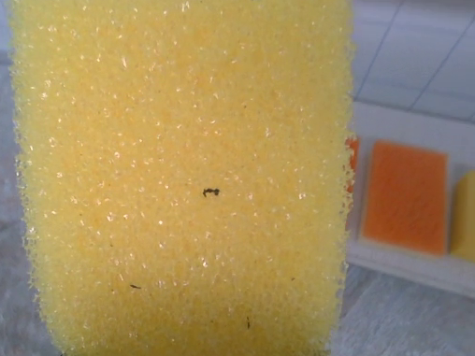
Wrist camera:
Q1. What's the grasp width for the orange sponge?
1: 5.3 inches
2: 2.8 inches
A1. 2

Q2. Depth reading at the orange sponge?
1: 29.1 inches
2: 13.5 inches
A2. 2

